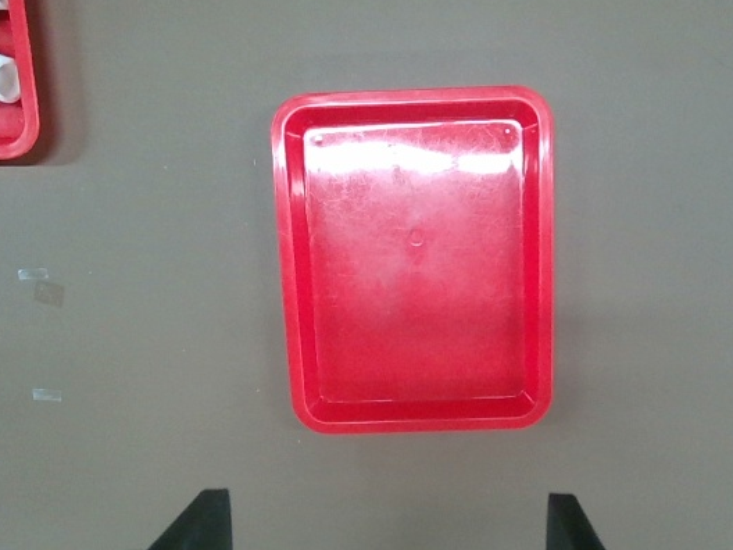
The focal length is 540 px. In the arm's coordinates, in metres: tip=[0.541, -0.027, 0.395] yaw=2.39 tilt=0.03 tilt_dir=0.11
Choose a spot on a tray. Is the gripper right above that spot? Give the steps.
Tray: pixel (414, 265)
Where the gripper would land: (422, 313)
Gap right in the image ~ -0.007 m
Gap up in the image ~ 0.050 m
Image right, in the arm's axes = (cos(yaw), sin(yaw)) = (cos(2.39), sin(2.39)) = (-0.731, 0.683)
Image up, in the arm's axes = (-sin(yaw), cos(yaw)) = (-0.683, -0.731)
Move = gap right * image right + gap up * image up = -0.007 * (-0.731, 0.683) + 0.050 * (-0.683, -0.731) = (-0.029, -0.041) m
New position = tip + move = (0.541, -0.027) + (-0.029, -0.041) = (0.512, -0.068) m
Distance to move = sqrt((-0.029)**2 + (-0.041)**2) = 0.050 m
Lined up (within 0.02 m)? 0.050 >= 0.02, so no
